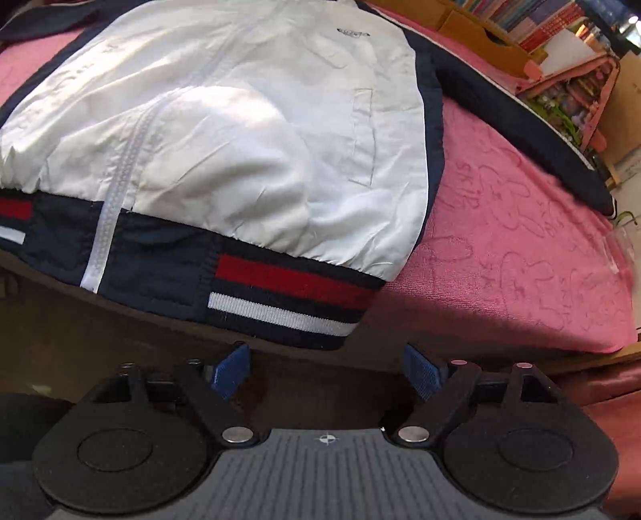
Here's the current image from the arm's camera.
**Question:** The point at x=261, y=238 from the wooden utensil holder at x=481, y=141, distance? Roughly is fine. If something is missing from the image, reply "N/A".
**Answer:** N/A

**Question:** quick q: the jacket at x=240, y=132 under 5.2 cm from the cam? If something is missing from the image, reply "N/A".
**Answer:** No

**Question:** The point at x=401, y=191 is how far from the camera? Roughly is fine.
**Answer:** 17 cm

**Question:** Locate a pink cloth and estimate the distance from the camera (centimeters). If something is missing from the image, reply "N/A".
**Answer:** x=521, y=239, 24 cm

